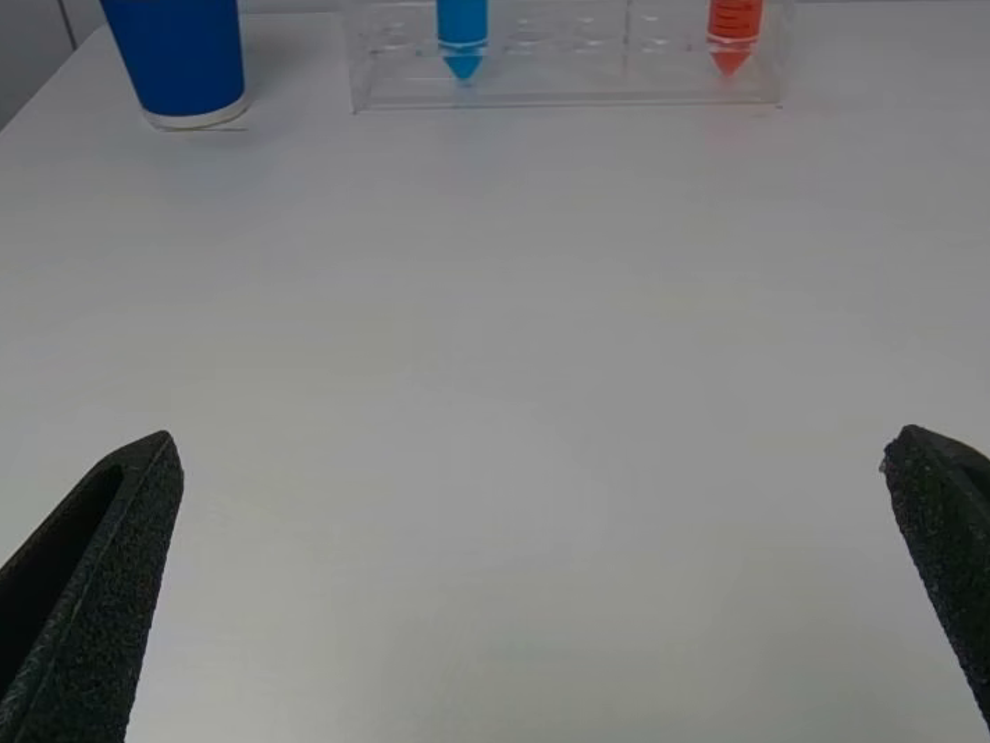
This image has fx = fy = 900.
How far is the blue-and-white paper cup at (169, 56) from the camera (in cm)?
46.5
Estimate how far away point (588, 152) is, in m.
0.464
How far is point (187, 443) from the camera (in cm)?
32.4
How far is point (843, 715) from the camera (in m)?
0.237
